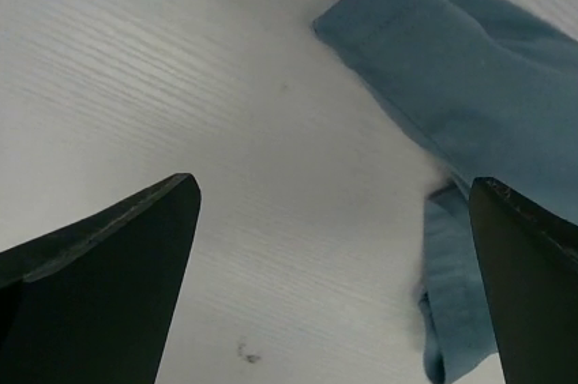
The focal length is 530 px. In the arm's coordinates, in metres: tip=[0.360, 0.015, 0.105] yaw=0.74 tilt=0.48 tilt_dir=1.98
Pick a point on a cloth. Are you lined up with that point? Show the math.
Cloth: at (496, 91)
Spot straight below the gripper: (306, 83)
Error right in the picture ≈ 0.077 m
Error up in the picture ≈ 0.000 m
Picture right, in the arm's axes = (cos(yaw), sin(yaw)) = (cos(0.74), sin(0.74)) = (0.738, 0.674)
Picture up, in the arm's axes = (-sin(yaw), cos(yaw)) = (-0.674, 0.738)
Move = error right × picture right + error up × picture up = 0.077 × (0.738, 0.674) + 0.000 × (-0.674, 0.738) = (0.057, 0.052) m
New position = tip + move = (0.360, 0.015) + (0.057, 0.052) = (0.417, 0.067) m
Distance to move = √(0.057² + 0.052²) = 0.077 m
Lined up (within 0.02 m)? 0.077 ≥ 0.02, so no
